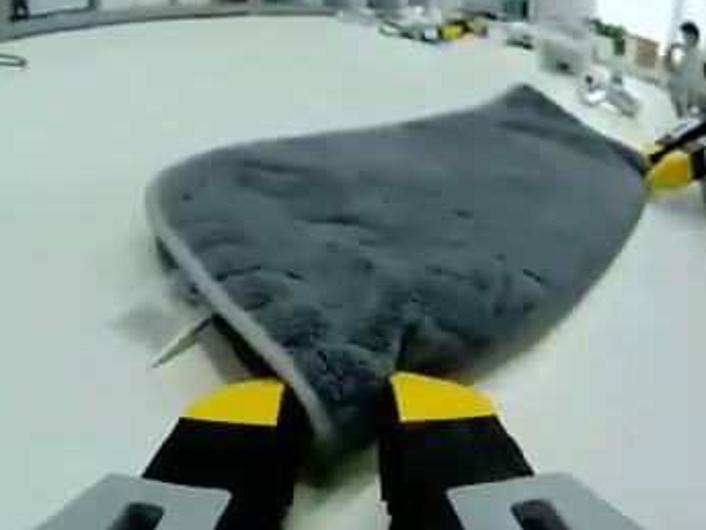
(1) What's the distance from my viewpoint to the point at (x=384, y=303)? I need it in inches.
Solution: Roughly 5.3 inches from the viewpoint.
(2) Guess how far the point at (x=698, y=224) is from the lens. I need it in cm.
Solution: 28.8 centimetres.
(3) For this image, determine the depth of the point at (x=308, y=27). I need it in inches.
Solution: 37.6 inches or so.
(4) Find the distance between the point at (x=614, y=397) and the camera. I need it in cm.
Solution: Close to 14.2 centimetres.
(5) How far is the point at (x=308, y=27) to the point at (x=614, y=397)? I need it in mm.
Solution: approx 1053 millimetres
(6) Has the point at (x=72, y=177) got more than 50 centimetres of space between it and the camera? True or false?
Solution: False.
